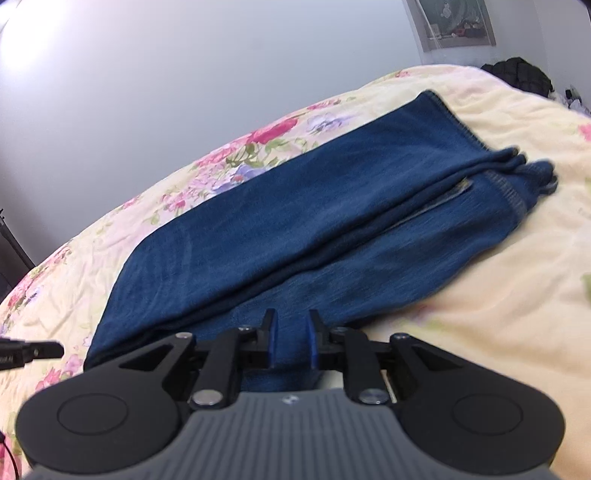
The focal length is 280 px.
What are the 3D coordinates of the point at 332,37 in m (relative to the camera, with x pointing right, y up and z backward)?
(0.239, 1.292, -1.449)

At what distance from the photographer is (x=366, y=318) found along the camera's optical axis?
181 mm

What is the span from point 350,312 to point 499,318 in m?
0.099

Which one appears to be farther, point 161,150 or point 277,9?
point 161,150

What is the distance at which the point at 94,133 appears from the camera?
153.7 cm

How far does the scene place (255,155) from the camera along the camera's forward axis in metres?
0.524

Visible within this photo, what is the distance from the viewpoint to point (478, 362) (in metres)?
0.122

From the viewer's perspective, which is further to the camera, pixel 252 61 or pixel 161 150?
pixel 161 150

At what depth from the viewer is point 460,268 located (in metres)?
0.177

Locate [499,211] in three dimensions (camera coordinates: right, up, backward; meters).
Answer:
(0.166, 0.024, -0.185)

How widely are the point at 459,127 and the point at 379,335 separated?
293 mm

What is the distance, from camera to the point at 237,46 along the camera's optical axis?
4.638 ft

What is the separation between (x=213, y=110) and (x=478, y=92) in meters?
1.593

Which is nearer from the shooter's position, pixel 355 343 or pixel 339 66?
pixel 355 343

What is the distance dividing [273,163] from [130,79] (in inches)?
65.74

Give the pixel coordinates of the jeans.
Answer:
(294, 229)

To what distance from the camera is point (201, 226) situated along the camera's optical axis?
34.6 centimetres

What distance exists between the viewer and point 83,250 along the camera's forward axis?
0.559 meters
